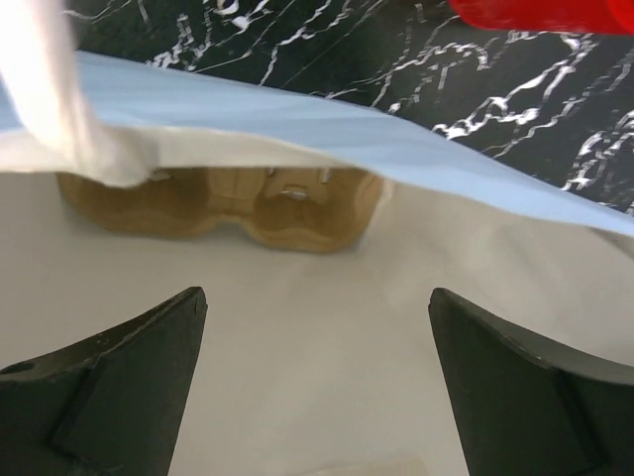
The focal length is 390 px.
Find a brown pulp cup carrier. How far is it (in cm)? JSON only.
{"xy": [291, 208], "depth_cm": 31.1}
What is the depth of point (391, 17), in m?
0.280
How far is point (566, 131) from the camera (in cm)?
36.7
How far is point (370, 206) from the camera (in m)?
0.299
